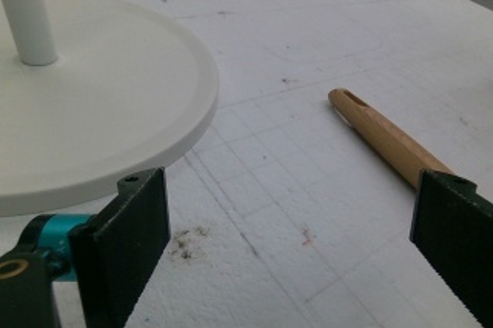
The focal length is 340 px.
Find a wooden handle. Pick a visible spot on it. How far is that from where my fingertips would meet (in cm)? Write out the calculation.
Where the fingertips would meet: at (287, 194), depth ~ 11.4 cm
Wooden handle: at (407, 156), depth ~ 19.4 cm
Ahead = object depth - fingertip depth = 19.4 - 11.4 = 8.0 cm
Right of the fingertips ~ 7.6 cm
Down from the fingertips ~ -1.7 cm
Total distance = sqrt(ahead**2 + right**2 + down**2) = sqrt(8.0**2 + 7.6**2 + (-1.7)**2) = 11.2 cm
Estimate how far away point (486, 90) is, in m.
0.32
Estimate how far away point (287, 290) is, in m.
0.14
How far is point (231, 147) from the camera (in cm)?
19.3
